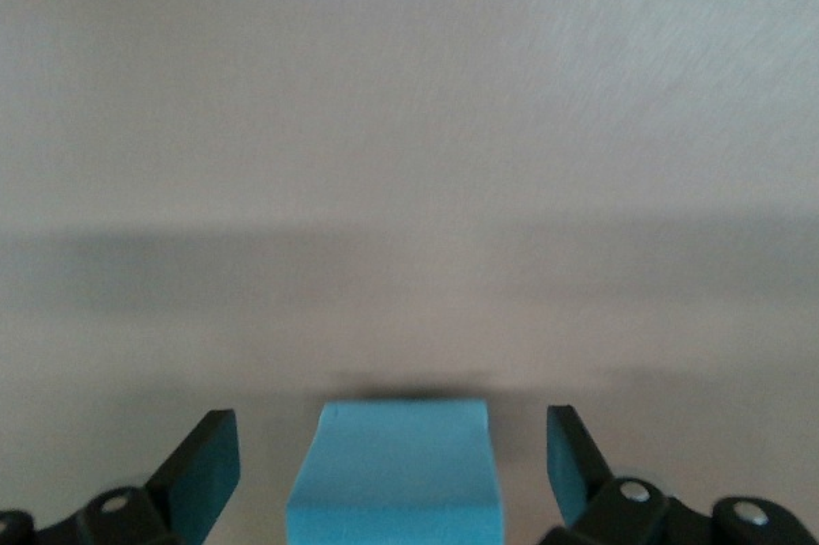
As shown by the wrist cam, the gripper reaches the light blue block in aim by moving down.
